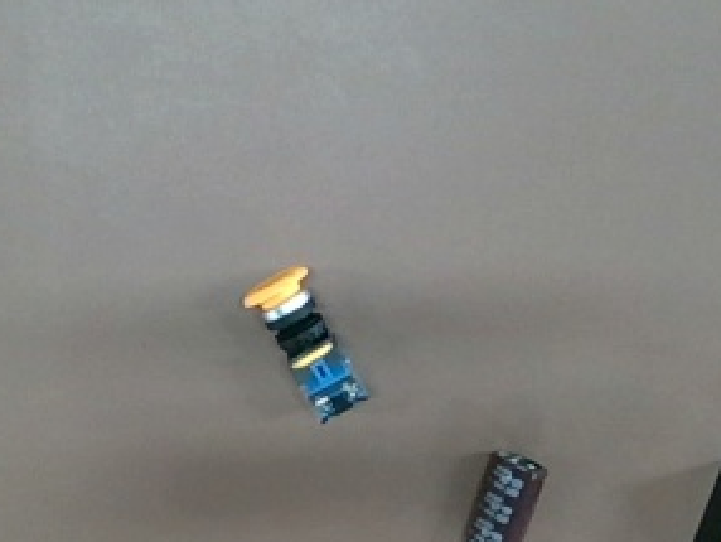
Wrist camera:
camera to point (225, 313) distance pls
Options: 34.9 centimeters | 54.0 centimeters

54.0 centimeters

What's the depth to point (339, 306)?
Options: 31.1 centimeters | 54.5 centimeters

54.5 centimeters

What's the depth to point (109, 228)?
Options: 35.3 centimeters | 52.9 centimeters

52.9 centimeters

